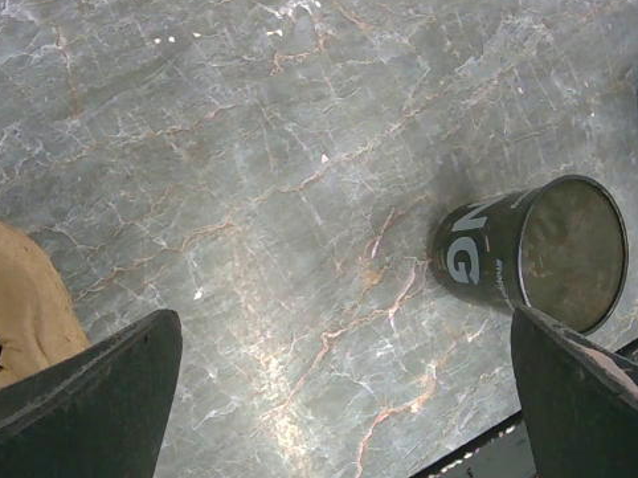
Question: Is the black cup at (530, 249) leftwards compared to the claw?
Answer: No.

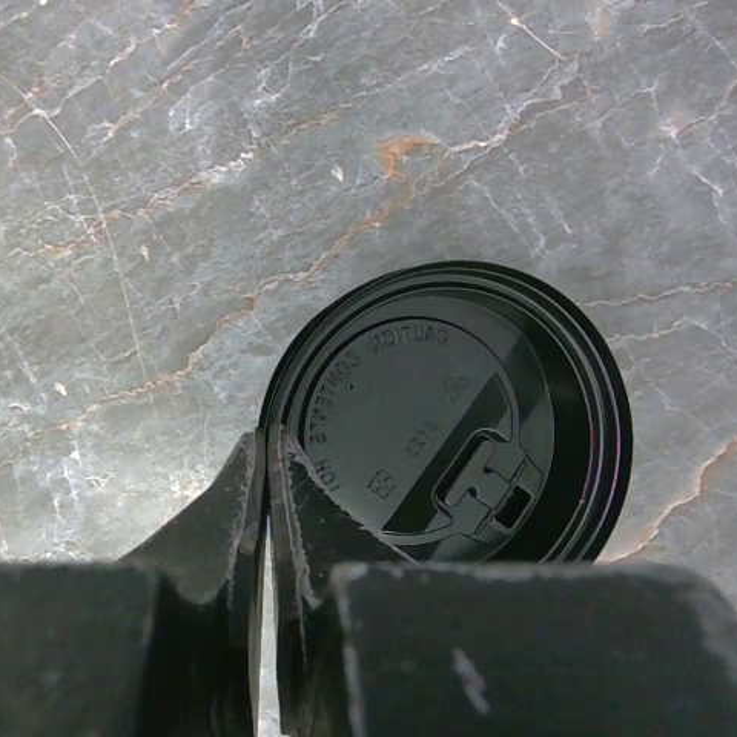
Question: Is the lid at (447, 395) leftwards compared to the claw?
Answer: No.

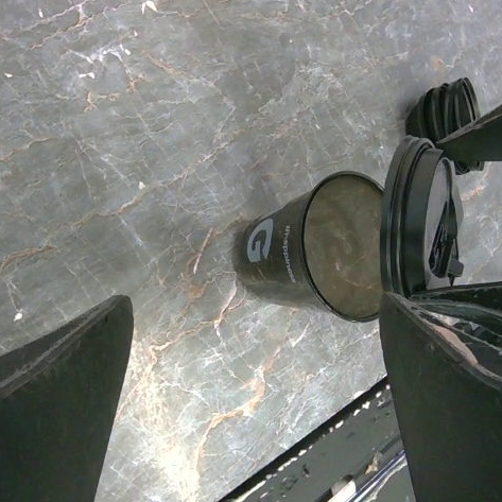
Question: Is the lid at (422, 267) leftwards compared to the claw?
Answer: No.

